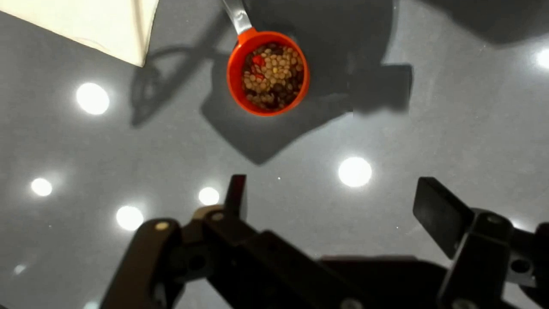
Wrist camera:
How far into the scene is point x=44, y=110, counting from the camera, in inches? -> Approx. 12.3 inches.
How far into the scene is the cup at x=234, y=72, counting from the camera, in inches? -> Approx. 10.0 inches.
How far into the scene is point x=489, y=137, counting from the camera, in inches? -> Approx. 10.7 inches.
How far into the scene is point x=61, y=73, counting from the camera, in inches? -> Approx. 11.7 inches.
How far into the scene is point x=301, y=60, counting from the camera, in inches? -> Approx. 9.7 inches.
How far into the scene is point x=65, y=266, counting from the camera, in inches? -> Approx. 15.3 inches.
